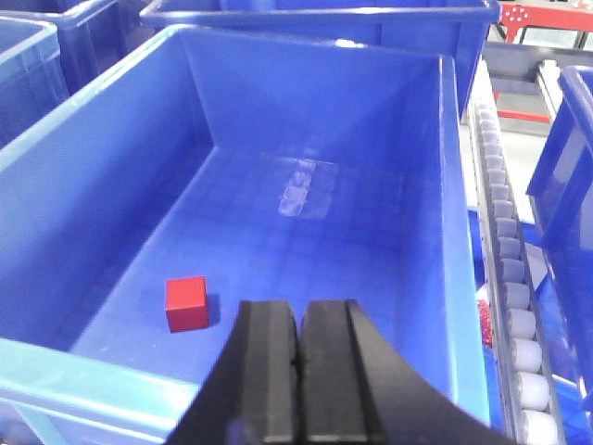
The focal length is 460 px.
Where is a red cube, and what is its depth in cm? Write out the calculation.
Location: (185, 303)
Edge pixels: (183, 278), (189, 329)
Size in the image = √((189 − 183)² + (329 − 278)²) = 51 px
Real size ≈ 4.7 cm
Depth = focal length × real size ÷ size in the image = 460 × 4.7 ÷ 51 = 42.4 cm
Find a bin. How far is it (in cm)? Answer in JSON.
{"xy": [448, 185], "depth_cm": 34.0}
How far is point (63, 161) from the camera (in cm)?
40.4
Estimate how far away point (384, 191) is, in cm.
60.2
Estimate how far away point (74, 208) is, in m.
0.424
